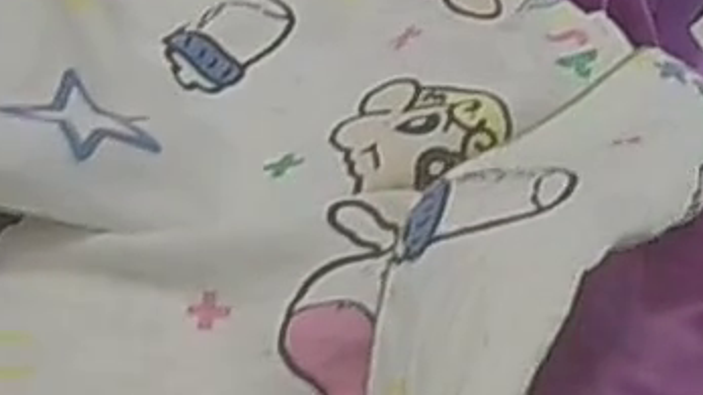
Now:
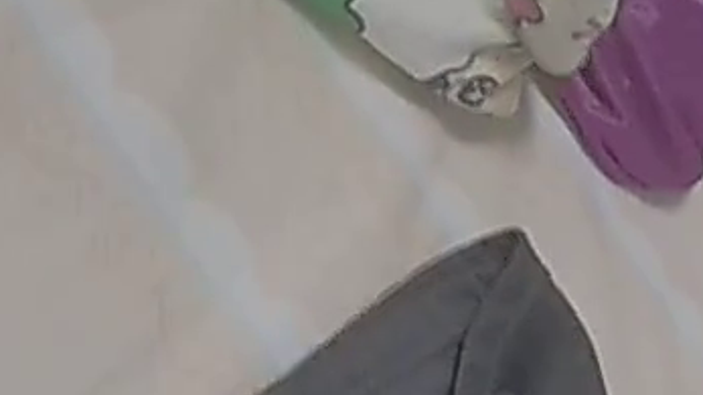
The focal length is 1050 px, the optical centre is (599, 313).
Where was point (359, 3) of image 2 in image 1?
out of view
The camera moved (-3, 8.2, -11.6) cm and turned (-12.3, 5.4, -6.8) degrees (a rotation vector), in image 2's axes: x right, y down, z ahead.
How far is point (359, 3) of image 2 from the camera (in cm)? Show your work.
Match in image 1: out of view, so can't triangulate
Depth ~ 26.8 cm
